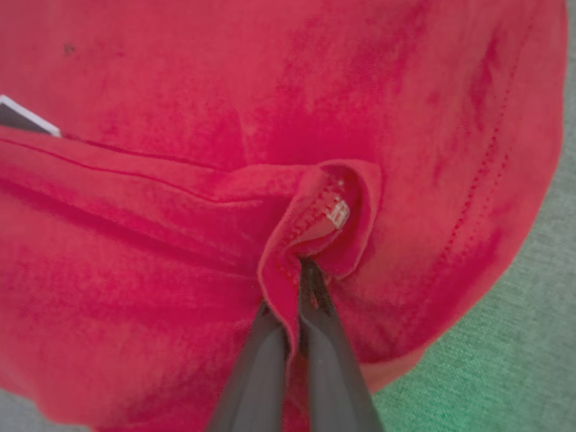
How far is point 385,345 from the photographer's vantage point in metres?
0.084

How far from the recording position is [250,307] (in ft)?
0.298

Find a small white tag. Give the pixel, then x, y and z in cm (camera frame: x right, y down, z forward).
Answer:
(339, 212), at (1.4, -0.1, 8.3)

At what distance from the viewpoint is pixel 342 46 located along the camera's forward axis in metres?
0.088

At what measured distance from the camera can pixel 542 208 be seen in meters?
0.085

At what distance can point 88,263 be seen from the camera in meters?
0.097

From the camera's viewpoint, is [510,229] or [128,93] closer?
[510,229]

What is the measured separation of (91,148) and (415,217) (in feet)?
0.339

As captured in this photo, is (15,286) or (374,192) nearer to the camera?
(374,192)

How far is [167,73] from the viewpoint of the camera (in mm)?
98

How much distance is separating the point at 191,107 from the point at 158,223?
38 millimetres

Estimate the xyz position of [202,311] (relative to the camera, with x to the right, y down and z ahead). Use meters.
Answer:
(-0.026, 0.029, 0.093)

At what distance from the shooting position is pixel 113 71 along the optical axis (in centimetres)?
10.0

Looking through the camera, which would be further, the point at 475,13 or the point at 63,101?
the point at 63,101

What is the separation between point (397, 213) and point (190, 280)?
6.5cm

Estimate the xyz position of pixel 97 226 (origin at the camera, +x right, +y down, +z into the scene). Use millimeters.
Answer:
(-62, 4, 97)

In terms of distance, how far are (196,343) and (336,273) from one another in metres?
0.048

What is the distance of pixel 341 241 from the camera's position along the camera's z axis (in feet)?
0.278
